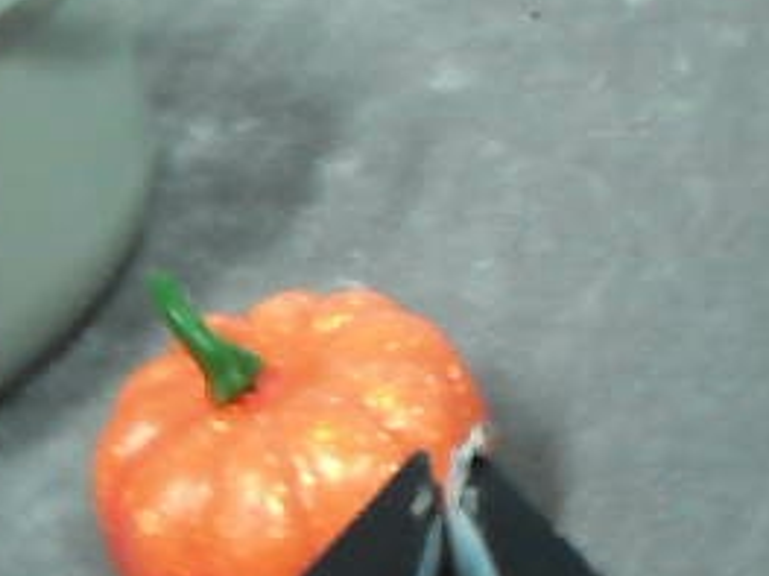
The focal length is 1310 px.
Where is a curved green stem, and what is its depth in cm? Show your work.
Location: (226, 364)
Edges: (152, 295), (247, 390)
Apparent size = sqrt((247 - 152)**2 + (390 - 295)**2) = 134 px
Actual size ~ 2.8 cm
Distance = focal length * actual size / apparent size = 1310 * 2.8 / 134 = 27.4 cm
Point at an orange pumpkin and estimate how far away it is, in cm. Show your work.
Location: (252, 440)
Edges: (103, 526), (396, 303)
Apparent size = sqrt((396 - 103)**2 + (526 - 303)**2) = 368 px
Actual size ~ 7.4 cm
Distance = focal length * actual size / apparent size = 1310 * 7.4 / 368 = 26.3 cm
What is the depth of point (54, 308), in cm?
34.7
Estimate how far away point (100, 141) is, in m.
0.358
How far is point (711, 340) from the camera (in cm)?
33.5
